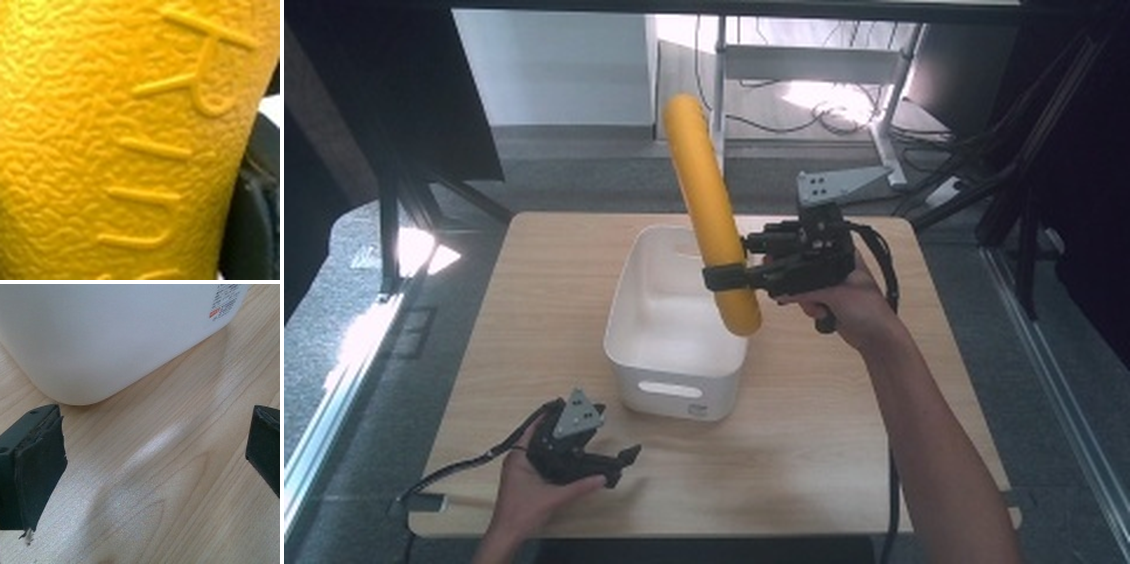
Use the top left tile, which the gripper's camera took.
How far away does the yellow tube at (125,120) sit from the point where this was shot?
[A] 32.4 centimetres [B] 15.2 centimetres [C] 7.1 centimetres [D] 3.3 centimetres
[C]
Work out how far the point at (165,257) is from the camera's viewpoint.
[A] 7.8 centimetres [B] 3.6 centimetres
[A]
If you stretched a string from the yellow tube at (125,120) straight to the point at (33,191), how long would it be?
[A] 2.8 centimetres [B] 9.7 centimetres [C] 5.3 centimetres [D] 1.5 centimetres
[D]
how far away is the point at (33,191) from the camera in this shot
[A] 7.4 centimetres [B] 3.4 centimetres [C] 16.3 centimetres
[A]
Given 3 centimetres, is the point at (96,46) nearer the camera than that?
[A] No [B] Yes
[A]
In this picture, how far from the camera is the point at (212,83)?
[A] 11.1 centimetres [B] 7.2 centimetres
[B]
Tell me the distance from the viewpoint to the point at (46,109).
[A] 4.1 centimetres [B] 1.3 centimetres [C] 7.2 centimetres [D] 2.4 centimetres
[C]
How far into the scene is the point at (69,157), counting from the camera?
[A] 7.2 centimetres [B] 4.0 centimetres
[A]
